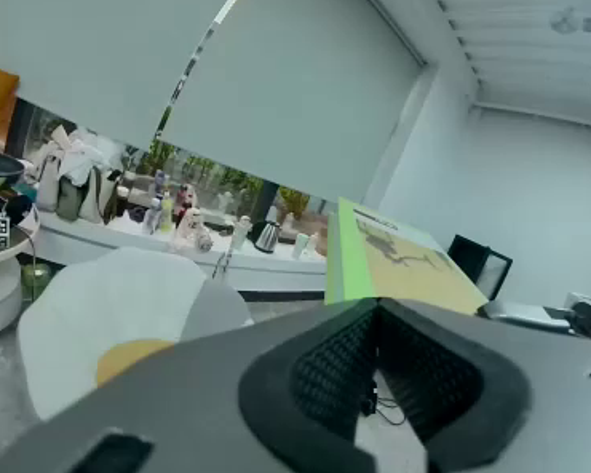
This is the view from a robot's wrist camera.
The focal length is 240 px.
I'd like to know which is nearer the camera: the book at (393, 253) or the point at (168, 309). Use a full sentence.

Weighing the book at (393, 253) against the point at (168, 309) for camera distance, the nearer is the book at (393, 253).

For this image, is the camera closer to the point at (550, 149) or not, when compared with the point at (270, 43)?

no

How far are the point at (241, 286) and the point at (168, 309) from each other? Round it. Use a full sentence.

Measured point to point, the point at (241, 286) and the point at (168, 309) are 0.8m apart.

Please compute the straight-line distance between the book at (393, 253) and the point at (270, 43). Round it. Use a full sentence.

The book at (393, 253) and the point at (270, 43) sit about 1.7m from each other.

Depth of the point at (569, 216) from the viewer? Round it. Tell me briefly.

Measured from the camera, the point at (569, 216) is 1.5m away.

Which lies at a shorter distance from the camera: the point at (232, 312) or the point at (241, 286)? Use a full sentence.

Comparing how far the point at (232, 312) and the point at (241, 286) are from the camera, the nearer is the point at (232, 312).

